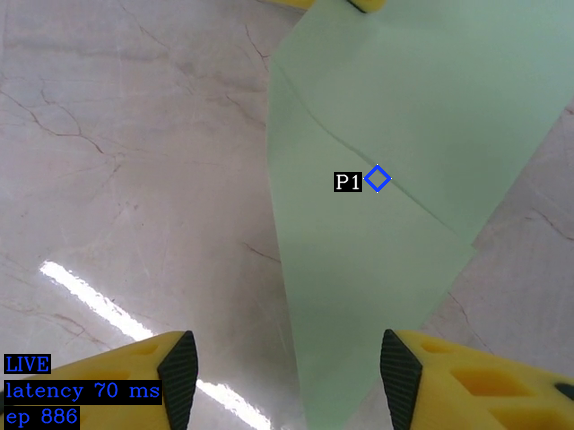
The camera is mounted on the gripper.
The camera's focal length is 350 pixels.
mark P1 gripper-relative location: 0.035 meters to the right / 0.025 meters up / 0.062 meters forward
